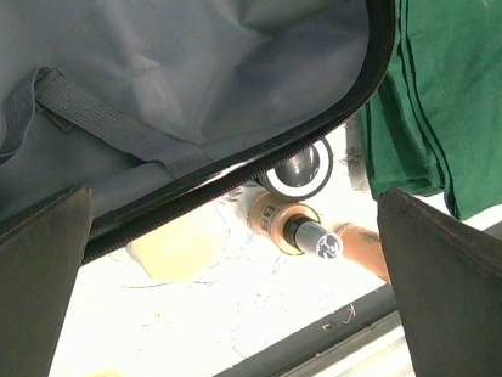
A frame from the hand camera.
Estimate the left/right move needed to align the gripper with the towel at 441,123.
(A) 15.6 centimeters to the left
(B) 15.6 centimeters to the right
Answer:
(B) 15.6 centimeters to the right
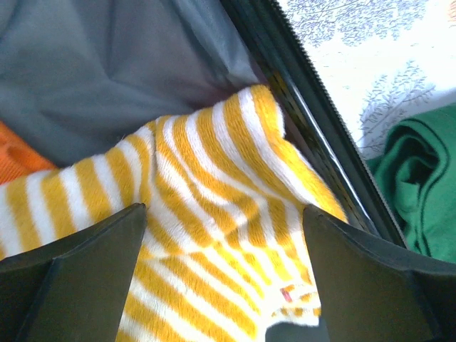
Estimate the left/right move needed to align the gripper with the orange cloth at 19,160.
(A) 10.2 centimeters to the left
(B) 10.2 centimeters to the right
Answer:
(A) 10.2 centimeters to the left
